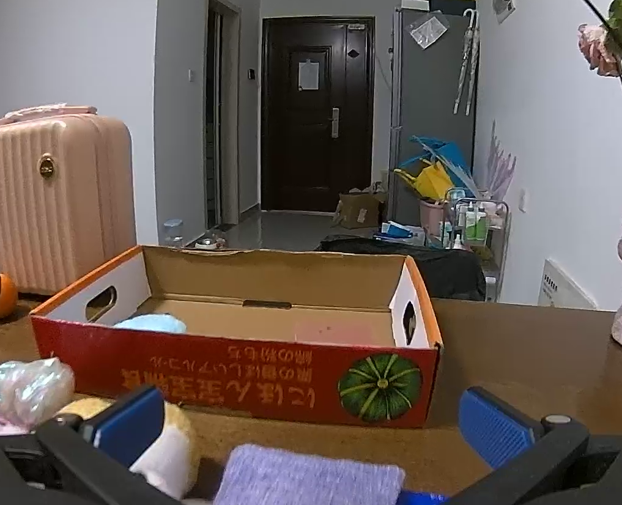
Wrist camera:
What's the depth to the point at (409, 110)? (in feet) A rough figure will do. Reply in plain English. I'd estimate 9 feet.
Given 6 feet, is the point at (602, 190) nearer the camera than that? yes
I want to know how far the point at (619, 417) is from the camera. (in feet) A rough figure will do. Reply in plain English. The point at (619, 417) sits about 1 foot away.
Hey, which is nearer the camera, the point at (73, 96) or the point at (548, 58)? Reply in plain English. It looks like the point at (548, 58) is nearer.
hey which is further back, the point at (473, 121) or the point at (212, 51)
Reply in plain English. The point at (212, 51), by depth.
